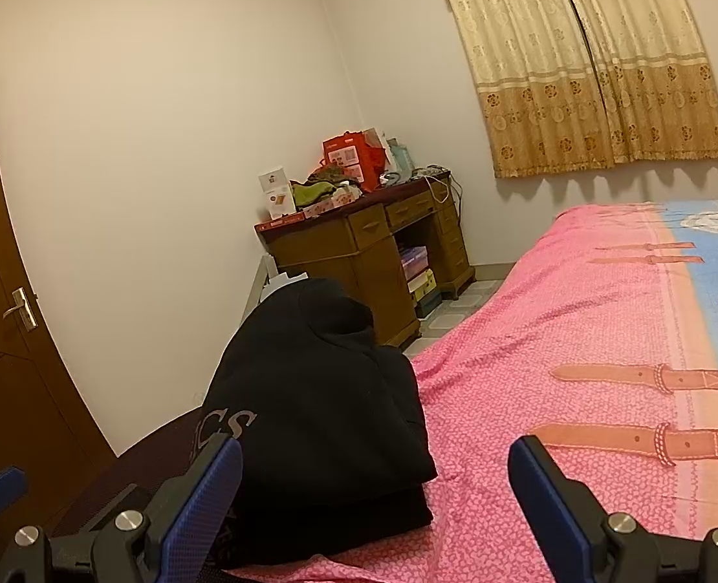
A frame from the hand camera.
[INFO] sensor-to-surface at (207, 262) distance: 1.73 m.
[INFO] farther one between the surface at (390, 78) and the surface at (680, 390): The surface at (390, 78).
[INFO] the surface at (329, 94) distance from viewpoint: 2.35 m.
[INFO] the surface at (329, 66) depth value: 2.36 m.
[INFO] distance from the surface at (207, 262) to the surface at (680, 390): 1.77 m.
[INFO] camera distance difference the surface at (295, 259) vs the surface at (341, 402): 1.62 m.
